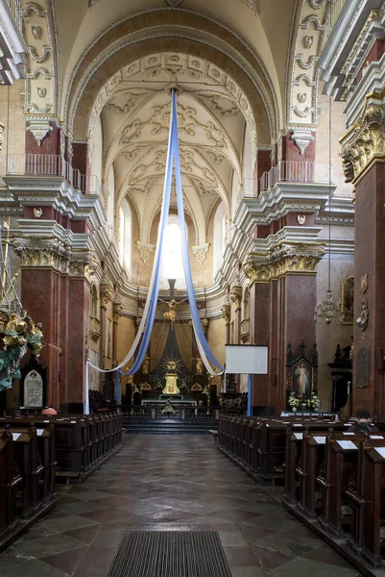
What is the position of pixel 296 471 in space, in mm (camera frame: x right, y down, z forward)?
(1172, 2068, 7160)

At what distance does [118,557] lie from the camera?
5176mm

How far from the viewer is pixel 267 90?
60.6ft

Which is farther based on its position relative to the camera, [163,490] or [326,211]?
[326,211]

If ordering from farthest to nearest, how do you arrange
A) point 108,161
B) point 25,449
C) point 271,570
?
1. point 108,161
2. point 25,449
3. point 271,570

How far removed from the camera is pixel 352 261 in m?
18.6

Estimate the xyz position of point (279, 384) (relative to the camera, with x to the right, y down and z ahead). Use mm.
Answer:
(2371, 2592, 17188)

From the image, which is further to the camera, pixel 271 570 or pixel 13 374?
pixel 13 374

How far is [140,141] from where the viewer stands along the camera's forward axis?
25.2 m

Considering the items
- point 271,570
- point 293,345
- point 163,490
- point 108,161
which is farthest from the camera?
point 108,161

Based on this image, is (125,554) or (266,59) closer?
(125,554)

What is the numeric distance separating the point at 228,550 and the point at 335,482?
44.6 inches

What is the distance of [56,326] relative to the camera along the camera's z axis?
57.6 feet

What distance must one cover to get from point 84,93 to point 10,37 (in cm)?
995

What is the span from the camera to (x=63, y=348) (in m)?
18.1

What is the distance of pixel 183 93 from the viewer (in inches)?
849

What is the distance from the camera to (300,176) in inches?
689

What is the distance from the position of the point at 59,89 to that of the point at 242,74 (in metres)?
5.42

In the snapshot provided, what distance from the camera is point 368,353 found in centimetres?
902

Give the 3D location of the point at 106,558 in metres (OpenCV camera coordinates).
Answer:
(-0.70, 2.18, 5.14)

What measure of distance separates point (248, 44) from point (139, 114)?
6.18 m

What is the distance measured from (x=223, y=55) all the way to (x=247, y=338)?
349 inches

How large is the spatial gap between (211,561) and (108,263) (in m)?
20.4
